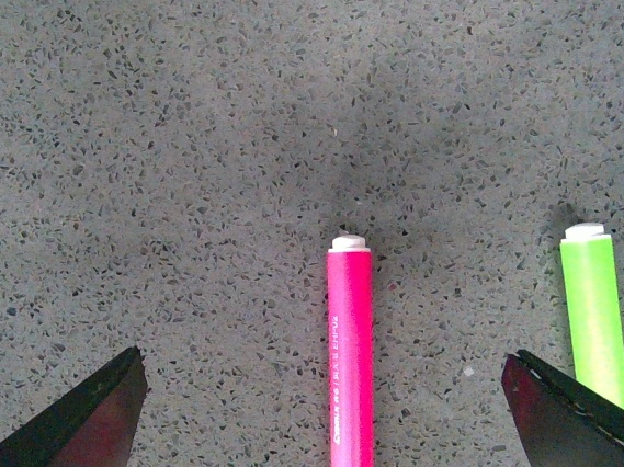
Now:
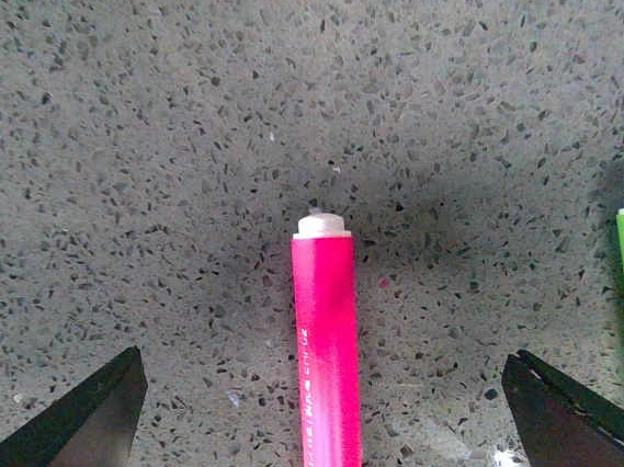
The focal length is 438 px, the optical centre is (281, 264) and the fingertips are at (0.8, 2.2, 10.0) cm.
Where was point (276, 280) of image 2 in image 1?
[314, 282]
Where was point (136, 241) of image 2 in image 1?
[212, 250]
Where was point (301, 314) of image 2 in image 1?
[332, 307]
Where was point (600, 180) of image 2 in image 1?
[549, 218]
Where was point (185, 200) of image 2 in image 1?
[250, 221]
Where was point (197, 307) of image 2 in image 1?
[255, 300]
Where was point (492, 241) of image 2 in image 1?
[471, 259]
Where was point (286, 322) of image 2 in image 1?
[320, 313]
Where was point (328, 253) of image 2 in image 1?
[353, 263]
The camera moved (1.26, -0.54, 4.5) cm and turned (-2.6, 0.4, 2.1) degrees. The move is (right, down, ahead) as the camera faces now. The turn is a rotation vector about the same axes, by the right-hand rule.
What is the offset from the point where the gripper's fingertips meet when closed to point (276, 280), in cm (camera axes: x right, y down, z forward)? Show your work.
In image 1: (314, 282)
Lens distortion: small
Without the rotation = (314, 282) rotated by (2.6, -0.4, -2.1) degrees = (311, 261)
Parallax in x = 311 − 276 = 35 px
Pixels from centre = 311 − 281 = 30 px
Depth = (focal length × move right − pixels from centre × move ahead) ÷ parallax = (438 × 1.26 − 30 × 4.5) ÷ 35 = (551.88 − 135) ÷ 35 = 416.88 ÷ 35 = 11.9 cm
Right of the camera = (x − centre x) × depth ÷ focal length = (276 − 281) × 11.9 ÷ 438 = -0.1 cm
Down from the camera = (y − centre y) × depth ÷ focal length = (280 − 264) × 11.9 ÷ 438 = 0.4 cm
Offset = (right, down, depth) − fingertips = (-0.1, 0.4, 11.9) − (0.8, 2.2, 10.0) = (-0.9, -1.8, 1.9) cm
Between the fingers? no
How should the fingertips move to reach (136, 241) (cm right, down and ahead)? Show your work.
In image 1: (212, 250)
Lens distortion: small
Without the rotation = (212, 250) rotated by (2.6, -0.4, -2.1) degrees = (208, 233)
Parallax in x = 208 − 136 = 72 px
Pixels from centre = 208 − 281 = -73 px
Depth = (focal length × move right − pixels from centre × move ahead) ÷ parallax = (438 × 1.26 − (-73) × 4.5) ÷ 72 = (551.88 − (-328.5)) ÷ 72 = 880.38 ÷ 72 = 12.2 cm
Right of the camera = (x − centre x) × depth ÷ focal length = (136 − 281) × 12.2 ÷ 438 = -4.0 cm
Down from the camera = (y − centre y) × depth ÷ focal length = (241 − 264) × 12.2 ÷ 438 = -0.6 cm
Offset = (right, down, depth) − fingertips = (-4.0, -0.6, 12.2) − (0.8, 2.2, 10.0) = (-4.8, -2.8, 2.2) cm
Between the fingers? no
